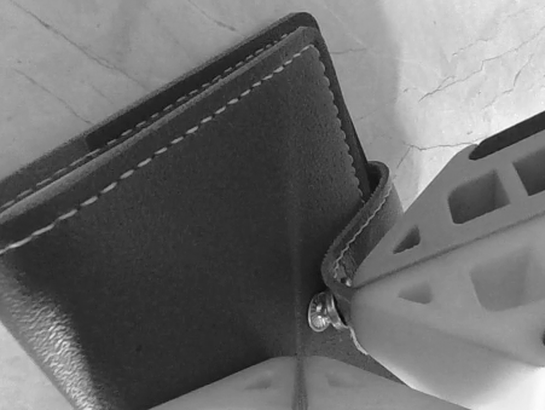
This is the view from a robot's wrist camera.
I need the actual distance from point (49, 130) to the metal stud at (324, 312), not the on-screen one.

60 mm or so.

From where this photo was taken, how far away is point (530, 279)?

72 mm, roughly.

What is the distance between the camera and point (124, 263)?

The depth is 68 mm.

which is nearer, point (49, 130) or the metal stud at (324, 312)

Point (49, 130) is closest.

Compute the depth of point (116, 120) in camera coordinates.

That's 78 mm.

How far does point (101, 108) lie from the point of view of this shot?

Approximately 80 mm.

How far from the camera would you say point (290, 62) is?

85 mm, roughly.

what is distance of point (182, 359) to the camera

Depth: 77 mm.

